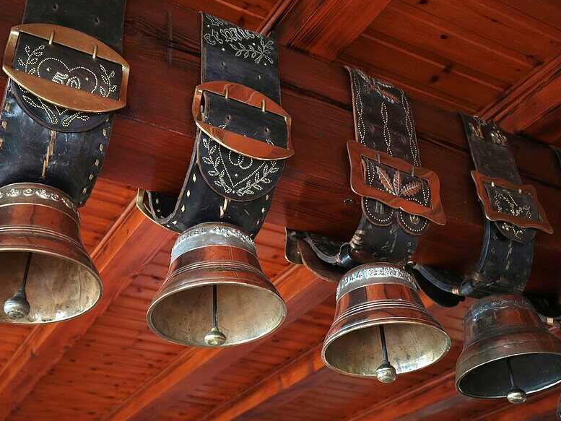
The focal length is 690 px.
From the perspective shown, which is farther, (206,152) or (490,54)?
(490,54)

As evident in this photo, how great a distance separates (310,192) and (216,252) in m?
0.38

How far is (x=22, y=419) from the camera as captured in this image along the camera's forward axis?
4.55 m

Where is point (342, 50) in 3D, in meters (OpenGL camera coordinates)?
(0.19, 0.49, -2.09)

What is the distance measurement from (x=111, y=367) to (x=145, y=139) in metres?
2.73

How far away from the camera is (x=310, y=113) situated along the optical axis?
1.85 meters

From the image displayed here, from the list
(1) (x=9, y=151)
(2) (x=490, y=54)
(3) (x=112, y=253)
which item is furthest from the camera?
(3) (x=112, y=253)

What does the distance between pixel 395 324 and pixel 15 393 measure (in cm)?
270

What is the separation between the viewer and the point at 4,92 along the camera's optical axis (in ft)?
4.42

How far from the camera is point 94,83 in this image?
1.41 metres

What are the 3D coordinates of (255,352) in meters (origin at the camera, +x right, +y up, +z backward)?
(-0.14, -0.78, -3.81)

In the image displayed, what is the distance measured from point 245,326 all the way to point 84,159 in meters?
0.53

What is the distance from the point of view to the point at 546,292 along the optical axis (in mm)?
2287

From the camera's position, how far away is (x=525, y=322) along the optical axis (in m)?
1.91

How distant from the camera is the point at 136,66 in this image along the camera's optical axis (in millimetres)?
1577

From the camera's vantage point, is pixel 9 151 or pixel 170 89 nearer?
pixel 9 151

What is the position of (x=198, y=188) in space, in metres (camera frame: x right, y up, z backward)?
(-0.18, 0.05, -1.52)

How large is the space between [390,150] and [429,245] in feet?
0.98

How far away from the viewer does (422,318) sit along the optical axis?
1583mm

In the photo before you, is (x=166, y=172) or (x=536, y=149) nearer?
(x=166, y=172)

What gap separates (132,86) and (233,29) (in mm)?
388

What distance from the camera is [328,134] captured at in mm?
1841

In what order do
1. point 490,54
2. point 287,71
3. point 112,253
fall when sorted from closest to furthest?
1. point 287,71
2. point 490,54
3. point 112,253
